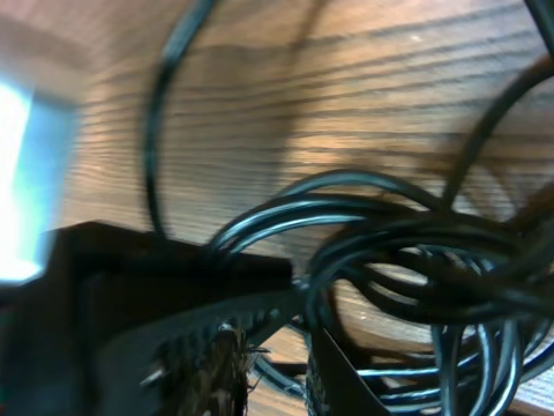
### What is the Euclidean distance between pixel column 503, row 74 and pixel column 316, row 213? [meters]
about 0.063 meters

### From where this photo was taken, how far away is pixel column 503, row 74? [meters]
about 0.091 meters

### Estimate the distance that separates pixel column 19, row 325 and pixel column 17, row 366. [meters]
about 0.011 meters

